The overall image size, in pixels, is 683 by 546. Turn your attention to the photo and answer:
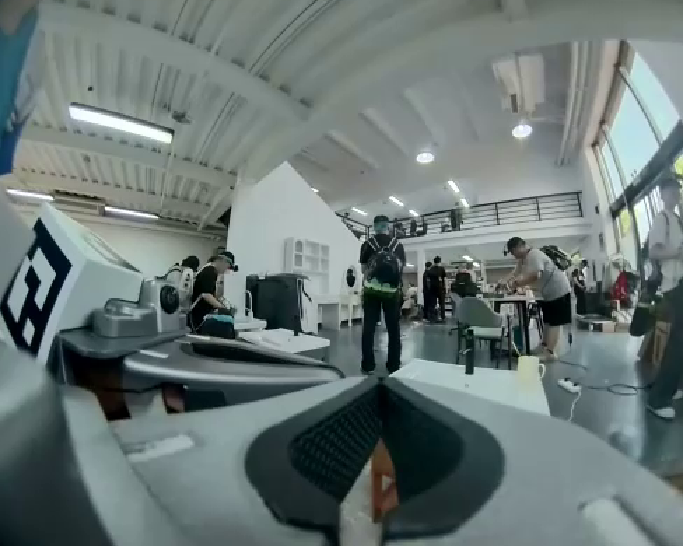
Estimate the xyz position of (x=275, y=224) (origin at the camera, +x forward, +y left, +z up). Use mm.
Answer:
(4046, 1299, 924)

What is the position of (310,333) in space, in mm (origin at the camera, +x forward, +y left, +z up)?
(3073, 475, -891)

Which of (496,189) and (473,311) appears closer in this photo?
(473,311)

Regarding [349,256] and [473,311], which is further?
[349,256]

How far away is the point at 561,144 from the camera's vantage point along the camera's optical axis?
10.340ft

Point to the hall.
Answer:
(381, 291)

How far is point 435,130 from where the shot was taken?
16.905 feet

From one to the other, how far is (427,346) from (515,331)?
1351mm

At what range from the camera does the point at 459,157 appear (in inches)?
229.79

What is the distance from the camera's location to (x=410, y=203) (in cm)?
754.1

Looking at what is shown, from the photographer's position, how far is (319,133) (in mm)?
1881

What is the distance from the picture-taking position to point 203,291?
1.986 m

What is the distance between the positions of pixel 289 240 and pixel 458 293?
3.423 meters

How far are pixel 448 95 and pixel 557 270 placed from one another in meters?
4.920

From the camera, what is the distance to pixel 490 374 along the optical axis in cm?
71.9

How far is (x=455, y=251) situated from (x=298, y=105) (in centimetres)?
627.8

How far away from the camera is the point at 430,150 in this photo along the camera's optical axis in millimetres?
6100

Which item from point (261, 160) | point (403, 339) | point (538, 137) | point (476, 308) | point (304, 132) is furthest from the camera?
point (538, 137)
